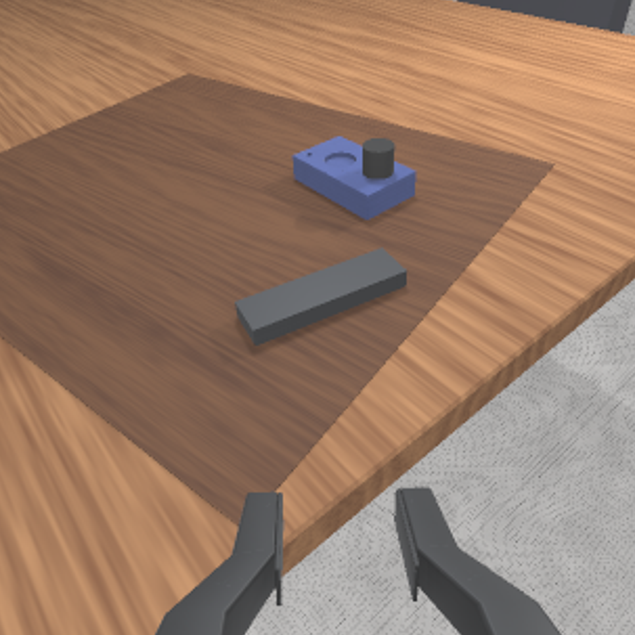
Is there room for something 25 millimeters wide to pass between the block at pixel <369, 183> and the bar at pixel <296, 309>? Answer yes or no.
Yes
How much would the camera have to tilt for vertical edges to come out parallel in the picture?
Around 43°
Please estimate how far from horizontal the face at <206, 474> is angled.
Around 0°
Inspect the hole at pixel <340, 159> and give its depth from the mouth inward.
Around 4 millimeters
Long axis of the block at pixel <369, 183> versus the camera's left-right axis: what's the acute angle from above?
Around 50°
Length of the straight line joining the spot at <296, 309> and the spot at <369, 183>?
Around 140 millimeters
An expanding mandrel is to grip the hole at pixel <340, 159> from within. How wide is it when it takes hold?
Around 26 millimeters
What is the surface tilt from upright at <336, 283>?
Around 89°
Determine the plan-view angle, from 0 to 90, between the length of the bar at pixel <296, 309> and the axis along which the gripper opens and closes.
Around 26°
